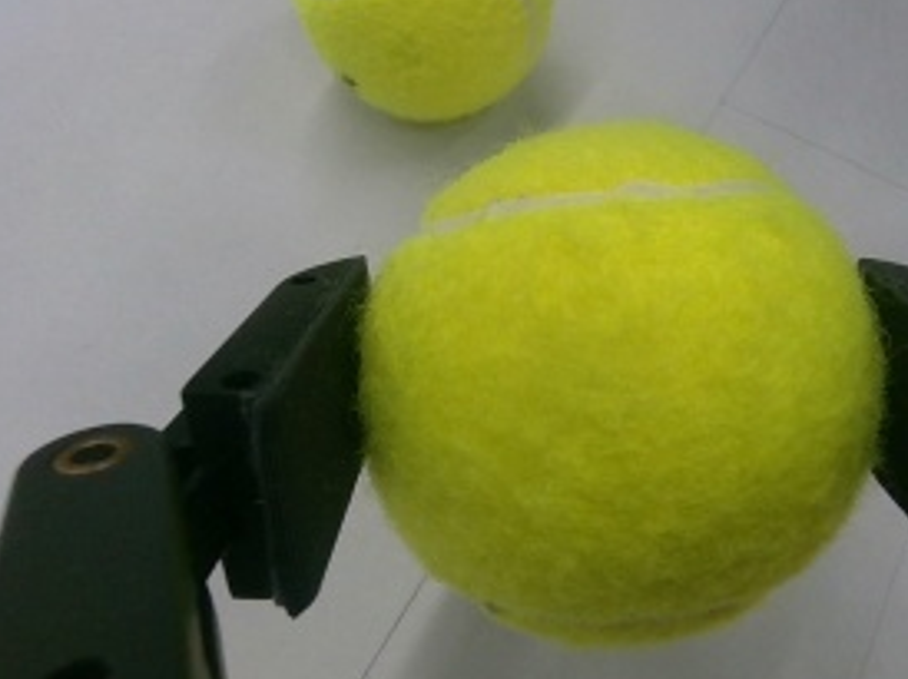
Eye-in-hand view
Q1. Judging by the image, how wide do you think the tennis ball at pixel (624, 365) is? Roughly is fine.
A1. 66 millimetres

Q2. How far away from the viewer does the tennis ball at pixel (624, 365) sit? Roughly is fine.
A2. 77 millimetres

